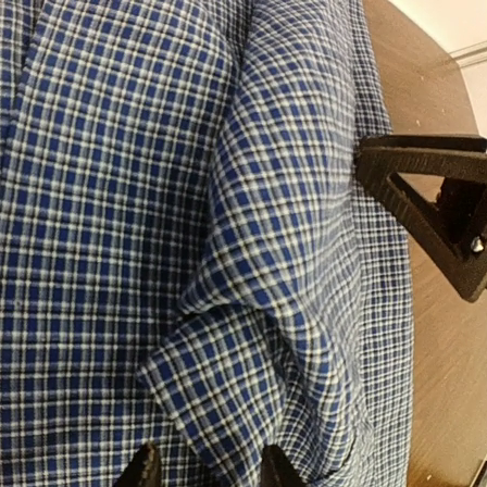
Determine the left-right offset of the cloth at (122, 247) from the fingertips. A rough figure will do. Left by 0.03 metres
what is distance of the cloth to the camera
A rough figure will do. 0.11 metres
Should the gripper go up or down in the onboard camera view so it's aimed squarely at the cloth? Up
